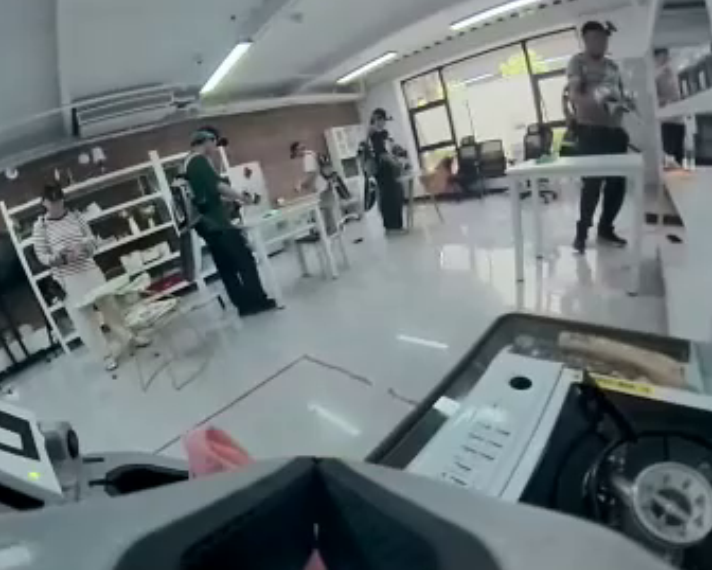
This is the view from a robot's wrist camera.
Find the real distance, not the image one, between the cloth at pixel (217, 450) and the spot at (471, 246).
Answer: 3.24 metres
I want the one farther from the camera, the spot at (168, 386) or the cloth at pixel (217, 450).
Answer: the spot at (168, 386)
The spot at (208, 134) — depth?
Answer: 2.47 metres
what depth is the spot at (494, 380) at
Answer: 0.32 metres
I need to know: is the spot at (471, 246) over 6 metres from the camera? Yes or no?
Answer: no
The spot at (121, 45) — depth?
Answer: 2.16 metres
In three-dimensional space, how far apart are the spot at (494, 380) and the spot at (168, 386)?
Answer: 2.16 metres
